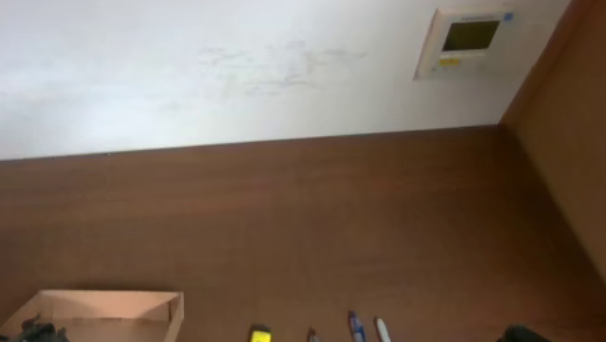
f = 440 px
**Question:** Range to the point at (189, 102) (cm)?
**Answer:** 75.1 centimetres.

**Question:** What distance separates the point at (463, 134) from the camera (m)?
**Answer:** 0.901 metres.

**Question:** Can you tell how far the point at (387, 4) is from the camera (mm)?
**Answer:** 673 millimetres.

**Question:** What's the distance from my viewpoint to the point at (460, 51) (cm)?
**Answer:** 75.5 centimetres.

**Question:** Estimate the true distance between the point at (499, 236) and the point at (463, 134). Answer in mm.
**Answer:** 239 millimetres.

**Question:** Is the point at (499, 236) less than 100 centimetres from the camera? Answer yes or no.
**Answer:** Yes.

